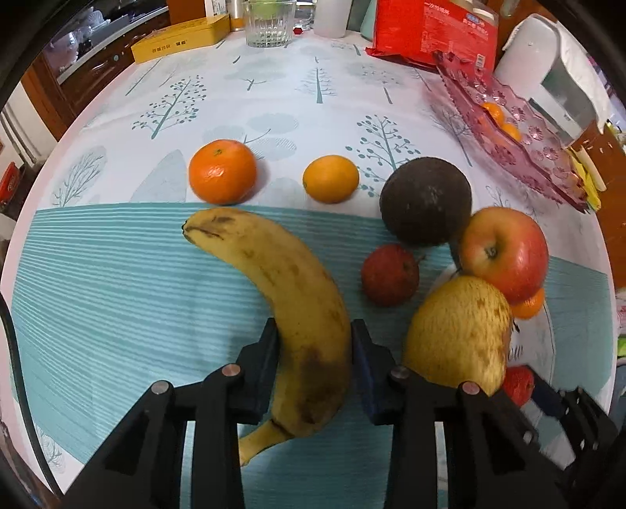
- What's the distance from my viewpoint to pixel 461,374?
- Approximately 8.1 cm.
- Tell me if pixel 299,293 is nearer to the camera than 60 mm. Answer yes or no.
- No.
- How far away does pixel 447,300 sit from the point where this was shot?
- Approximately 10.0 cm.
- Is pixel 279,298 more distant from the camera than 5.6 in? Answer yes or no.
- No.
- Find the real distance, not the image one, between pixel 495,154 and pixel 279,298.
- Approximately 25.1 cm.
